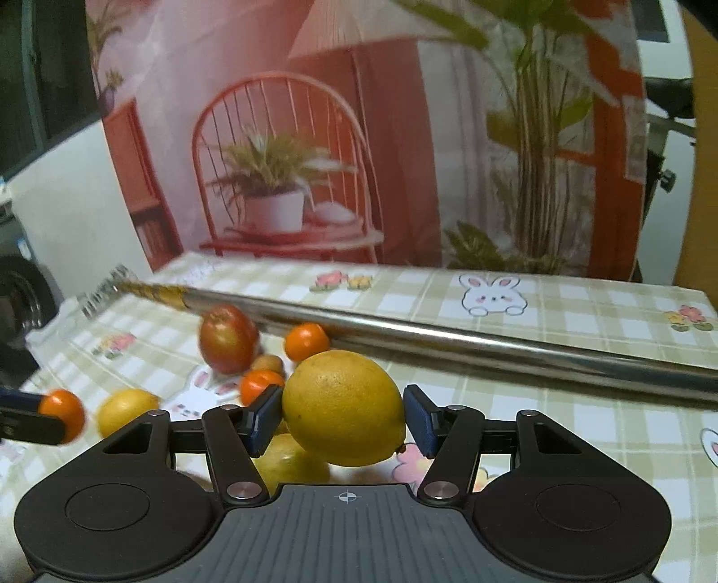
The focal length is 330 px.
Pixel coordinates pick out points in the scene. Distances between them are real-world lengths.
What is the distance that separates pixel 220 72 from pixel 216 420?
2.315 ft

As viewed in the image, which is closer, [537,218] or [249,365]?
[249,365]

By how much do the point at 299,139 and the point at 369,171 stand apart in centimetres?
14.8

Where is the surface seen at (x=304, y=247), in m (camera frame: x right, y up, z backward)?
(-0.083, 0.142, -0.711)

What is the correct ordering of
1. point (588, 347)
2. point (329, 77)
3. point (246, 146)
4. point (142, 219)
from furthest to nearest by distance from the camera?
1. point (142, 219)
2. point (246, 146)
3. point (329, 77)
4. point (588, 347)

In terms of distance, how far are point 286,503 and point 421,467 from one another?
0.558 feet

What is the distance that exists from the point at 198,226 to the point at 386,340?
67.8 cm

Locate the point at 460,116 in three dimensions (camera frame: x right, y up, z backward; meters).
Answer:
(0.190, 0.319, -0.452)

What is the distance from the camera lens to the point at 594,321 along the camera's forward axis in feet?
0.89

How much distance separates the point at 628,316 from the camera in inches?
10.32

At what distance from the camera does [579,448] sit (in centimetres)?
6.3

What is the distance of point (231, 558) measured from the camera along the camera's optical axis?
39 millimetres

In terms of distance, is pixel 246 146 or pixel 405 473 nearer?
pixel 405 473

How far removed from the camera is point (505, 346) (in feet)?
0.78

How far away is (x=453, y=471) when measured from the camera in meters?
0.06

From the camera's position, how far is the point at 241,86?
52.7cm

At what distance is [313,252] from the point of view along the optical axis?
71.0cm

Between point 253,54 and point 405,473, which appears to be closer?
point 405,473

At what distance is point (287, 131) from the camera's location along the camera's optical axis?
56.3cm

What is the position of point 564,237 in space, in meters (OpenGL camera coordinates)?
(0.389, 0.135, -0.486)

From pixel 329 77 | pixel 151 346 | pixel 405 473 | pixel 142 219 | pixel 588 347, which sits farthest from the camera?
pixel 142 219

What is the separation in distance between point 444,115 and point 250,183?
1.359 feet

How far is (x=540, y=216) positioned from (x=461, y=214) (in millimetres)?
144
